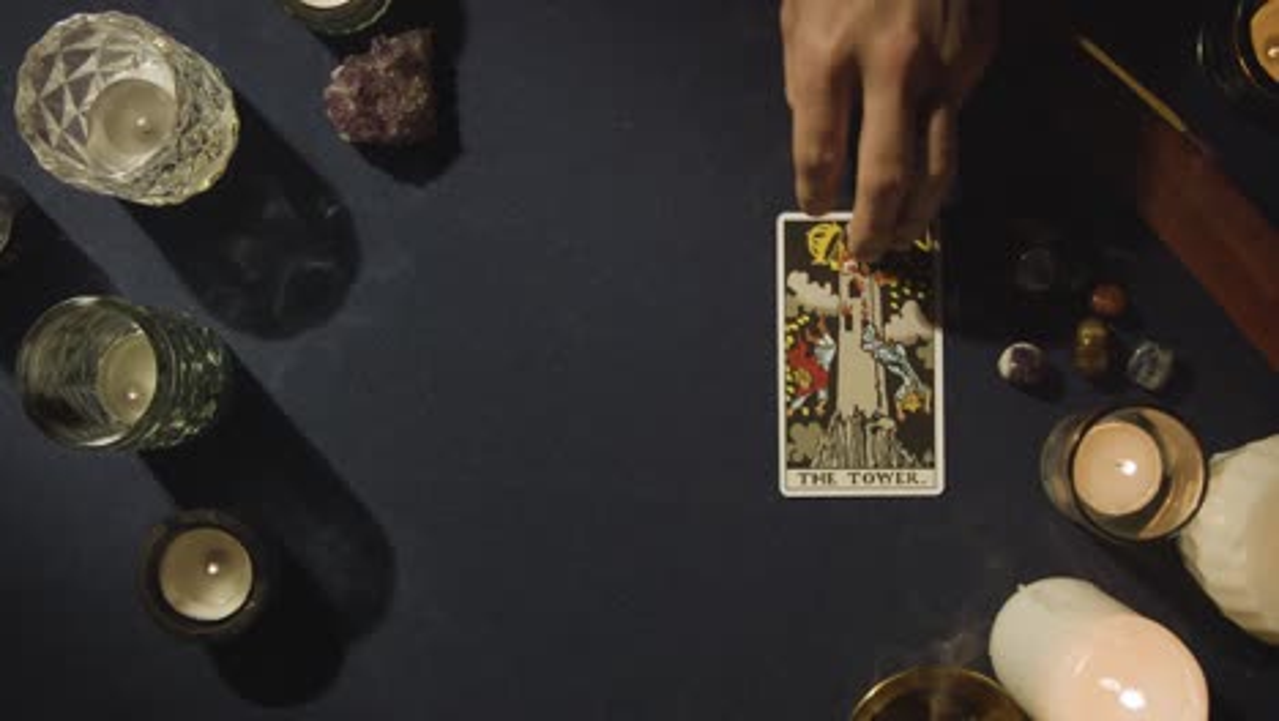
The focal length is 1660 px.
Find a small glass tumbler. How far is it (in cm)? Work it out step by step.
Location: (124, 110)
Edges: (23, 64), (228, 157)
Size in the image = √((228 − 23)² + (157 − 64)²) = 225 px
Real size ≈ 9.1 cm
Distance from the camera = focal length × real size / size in the image = 1660 × 9.1 / 225 = 67.1 cm
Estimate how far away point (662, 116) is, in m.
0.696
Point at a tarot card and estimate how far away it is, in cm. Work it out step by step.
Location: (856, 364)
Edges: (840, 214), (873, 495)
Size in the image = √((873 − 840)² + (495 − 214)²) = 283 px
Real size ≈ 11.8 cm
Distance from the camera = focal length × real size / size in the image = 1660 × 11.8 / 283 = 69.2 cm
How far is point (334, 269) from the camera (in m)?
0.693
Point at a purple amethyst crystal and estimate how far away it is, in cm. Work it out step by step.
Location: (386, 91)
Edges: (342, 137), (433, 39)
Size in the image = √((433 − 342)² + (137 − 39)²) = 134 px
Real size ≈ 5.5 cm
Distance from the camera = focal length × real size / size in the image = 1660 × 5.5 / 134 = 68.1 cm
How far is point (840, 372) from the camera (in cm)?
69.1
